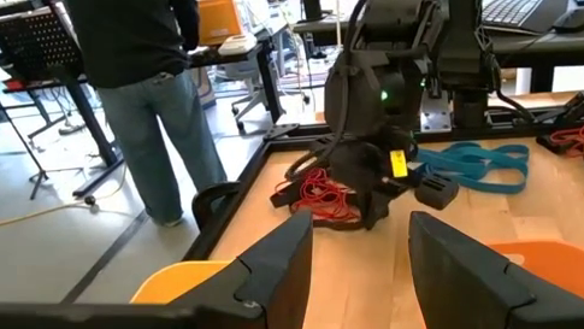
Along the camera's viewing axis, the spot at pixel 329,309 is 0.41 meters out.
Along the camera's viewing axis, the spot at pixel 133,276 is 1.87 meters out.
Along the camera's viewing axis, the spot at pixel 46,151 is 3.55 meters out.
Along the camera's viewing axis, the spot at pixel 420,57 is 0.36 meters out.
